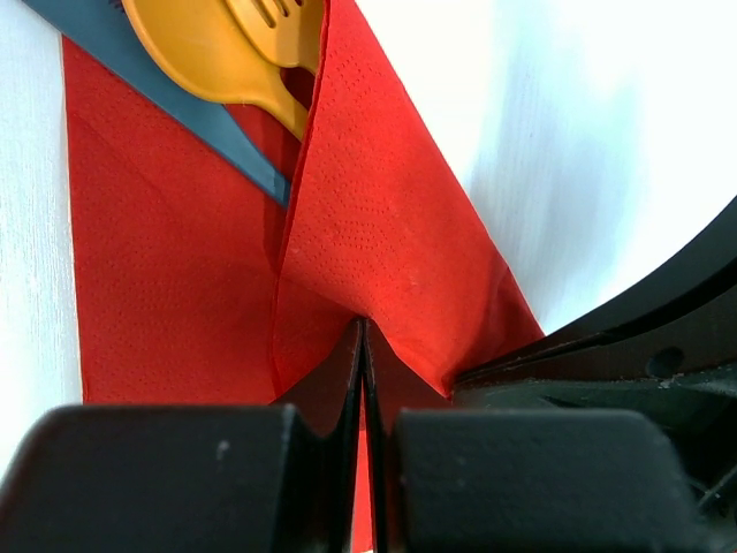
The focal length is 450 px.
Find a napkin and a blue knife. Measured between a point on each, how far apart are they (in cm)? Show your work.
Napkin: pixel (215, 294), depth ~ 12.6 cm
Blue knife: pixel (96, 23), depth ~ 9.7 cm
Difference in the image plane ~ 6.2 cm
Depth difference = 12.6 - 9.7 = 2.9 cm
Straight-line distance = sqrt(difference in the image plane**2 + depth difference**2) = sqrt(6.2**2 + 2.9**2) = 6.8 cm
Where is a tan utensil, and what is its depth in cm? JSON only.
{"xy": [196, 40], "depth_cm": 9.8}
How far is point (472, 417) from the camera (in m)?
0.034
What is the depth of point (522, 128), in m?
0.167
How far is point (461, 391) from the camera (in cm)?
16.5
